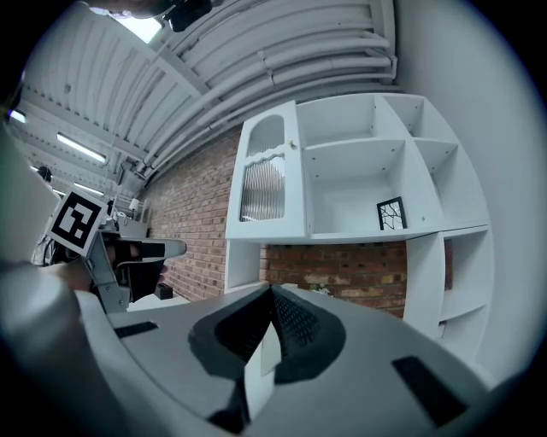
how much behind point 310,270 is point 161,220

83.3 cm.

how far is point 212,287 from point 161,220 in real life

133.4 cm.

I need the actual distance from point 174,172 to point 291,119, not the on-screen one.

195.0 cm.

Who's closer to the camera, point 174,172 or point 211,169?

Point 211,169.

How far is point 182,288 from me, looking through this camera?

94.8 cm.

Give me the range from the camera to point 212,287.

81.7 cm.

Quick one: depth of point 291,119?

45.7 cm.

Give me the direct distance from point 310,270 to point 211,169.

122.6 cm.

